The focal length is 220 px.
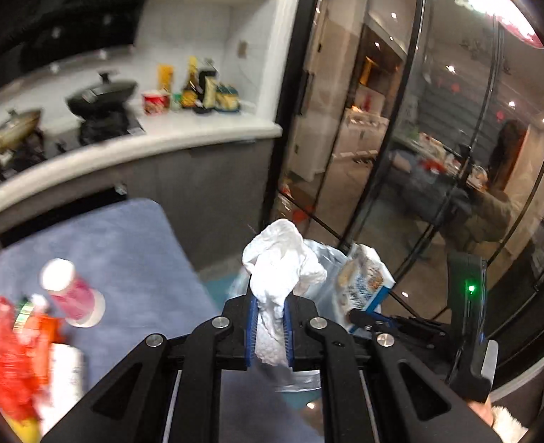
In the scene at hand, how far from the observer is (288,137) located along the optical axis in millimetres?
956

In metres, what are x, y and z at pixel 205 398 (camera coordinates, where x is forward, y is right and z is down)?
(0.041, -0.017, 0.046)

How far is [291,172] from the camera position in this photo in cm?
105.0

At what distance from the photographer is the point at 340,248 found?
86.9 centimetres

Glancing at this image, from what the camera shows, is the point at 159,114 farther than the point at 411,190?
Yes

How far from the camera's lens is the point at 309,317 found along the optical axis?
84 millimetres

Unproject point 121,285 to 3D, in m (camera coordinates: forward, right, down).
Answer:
(0.267, -0.231, 0.098)

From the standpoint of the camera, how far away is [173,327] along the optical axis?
24.3cm

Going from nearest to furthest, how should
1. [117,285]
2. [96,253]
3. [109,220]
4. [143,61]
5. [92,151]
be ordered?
[117,285] → [96,253] → [109,220] → [92,151] → [143,61]

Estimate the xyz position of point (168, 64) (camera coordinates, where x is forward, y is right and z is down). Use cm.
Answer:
(83.0, -54.2, -83.0)

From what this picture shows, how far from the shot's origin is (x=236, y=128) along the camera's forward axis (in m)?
0.754

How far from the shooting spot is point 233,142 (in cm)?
78.7

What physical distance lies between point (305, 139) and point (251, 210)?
436mm

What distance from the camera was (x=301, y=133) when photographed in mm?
926

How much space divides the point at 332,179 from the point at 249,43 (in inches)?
31.04

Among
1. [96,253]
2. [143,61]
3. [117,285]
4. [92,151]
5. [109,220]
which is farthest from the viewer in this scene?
[143,61]

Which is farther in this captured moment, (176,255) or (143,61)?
(143,61)

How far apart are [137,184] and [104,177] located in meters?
0.124

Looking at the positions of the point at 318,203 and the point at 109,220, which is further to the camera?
the point at 318,203

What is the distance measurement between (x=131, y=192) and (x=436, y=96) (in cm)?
100.9

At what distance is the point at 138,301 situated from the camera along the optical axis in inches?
10.07

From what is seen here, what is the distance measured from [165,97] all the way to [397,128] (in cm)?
96.8

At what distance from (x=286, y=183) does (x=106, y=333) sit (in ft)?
3.315
